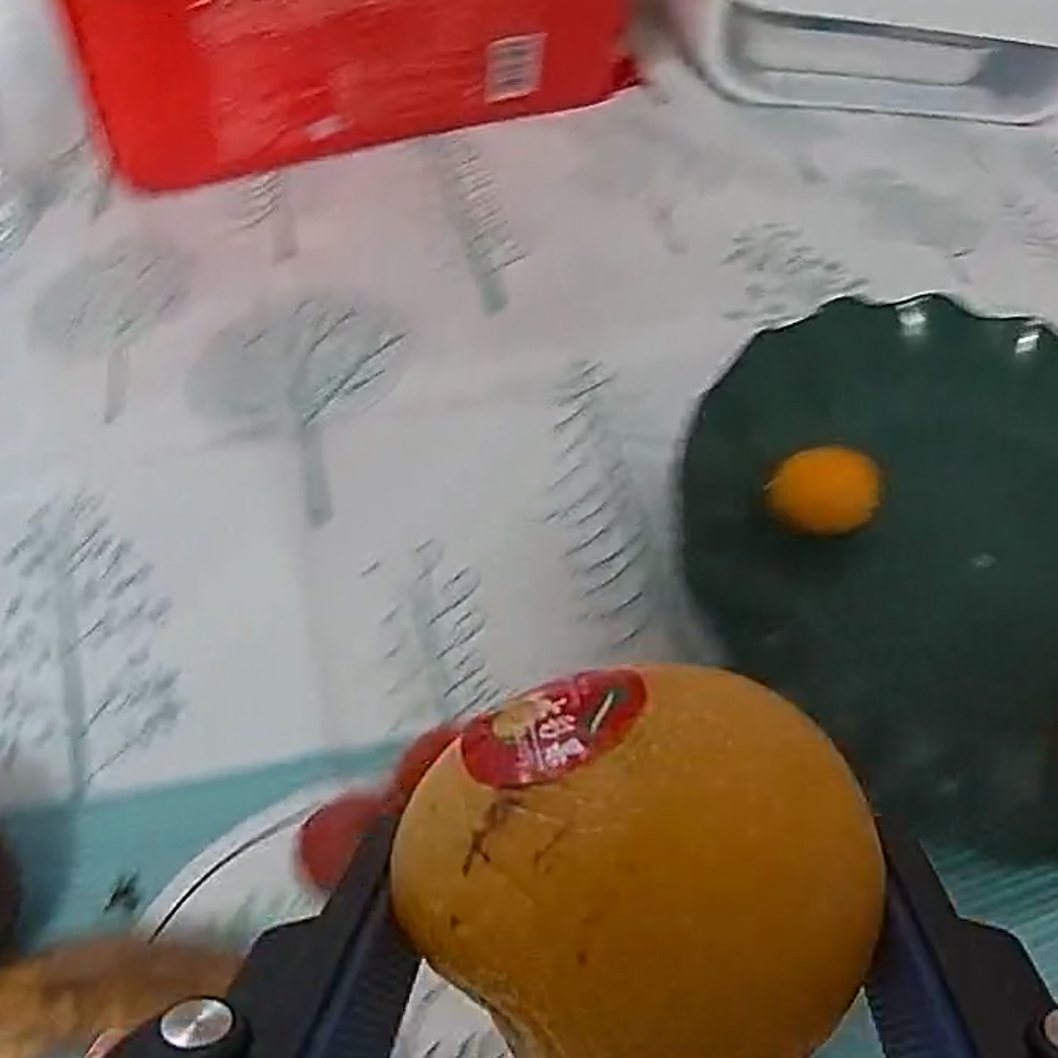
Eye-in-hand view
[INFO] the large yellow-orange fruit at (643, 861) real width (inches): 1.8
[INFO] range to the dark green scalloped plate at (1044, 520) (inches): 13.9
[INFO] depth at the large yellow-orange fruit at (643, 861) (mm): 86
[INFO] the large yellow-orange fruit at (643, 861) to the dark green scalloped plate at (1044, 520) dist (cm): 31.7
